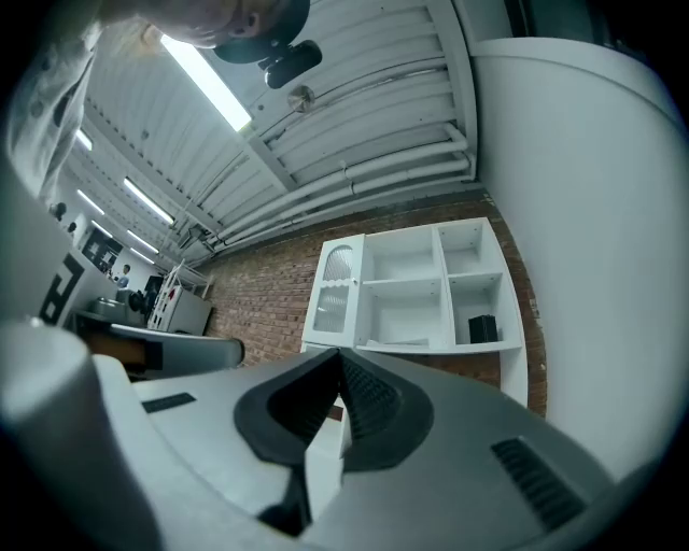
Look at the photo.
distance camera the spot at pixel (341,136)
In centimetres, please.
129.6 centimetres, roughly.
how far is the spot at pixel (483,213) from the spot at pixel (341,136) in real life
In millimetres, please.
About 1434 millimetres.
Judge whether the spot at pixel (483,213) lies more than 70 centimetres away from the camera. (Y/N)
Y
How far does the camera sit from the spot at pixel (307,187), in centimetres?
I'd estimate 144.1 centimetres.
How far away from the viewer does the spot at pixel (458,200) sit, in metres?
It's about 1.175 metres away.
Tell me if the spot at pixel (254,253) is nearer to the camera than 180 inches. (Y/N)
Y
